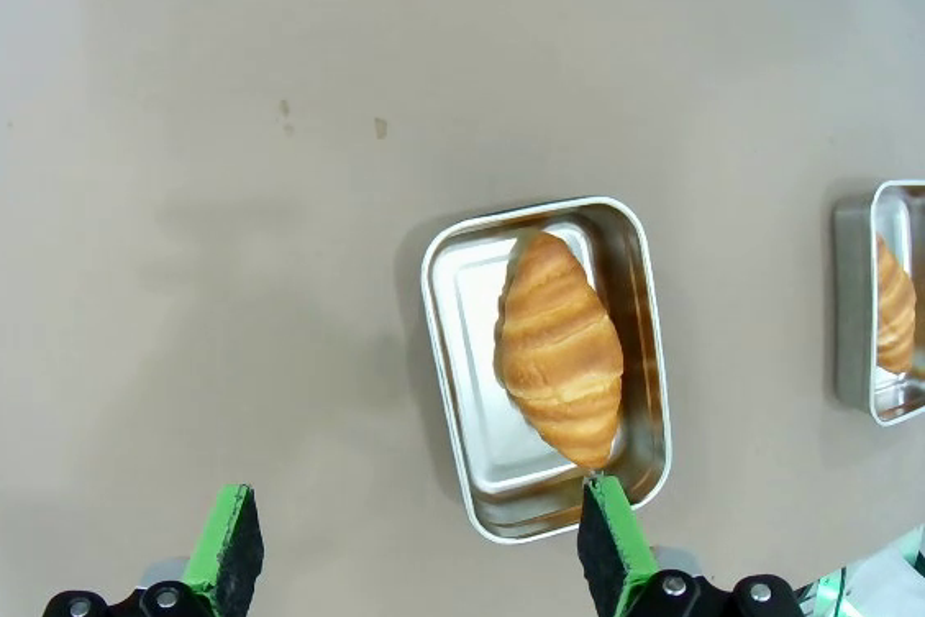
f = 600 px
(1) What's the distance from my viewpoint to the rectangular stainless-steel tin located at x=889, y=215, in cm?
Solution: 37.1
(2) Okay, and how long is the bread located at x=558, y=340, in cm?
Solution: 11.5
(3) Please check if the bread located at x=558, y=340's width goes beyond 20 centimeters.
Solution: no
